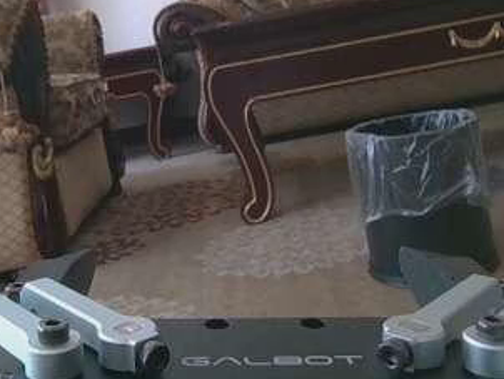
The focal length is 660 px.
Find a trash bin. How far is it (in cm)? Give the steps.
Position in the image: (419, 172)
Endpoints: (361, 206), (486, 186)
Size in pixels = √((486 − 361)² + (206 − 186)²) = 127 px
Real size ≈ 20.2 cm
Depth = focal length × real size ÷ size in pixels = 660 × 20.2 ÷ 127 = 105.0 cm
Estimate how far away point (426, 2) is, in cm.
159.1
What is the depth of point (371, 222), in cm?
112.4
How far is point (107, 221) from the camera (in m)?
2.006
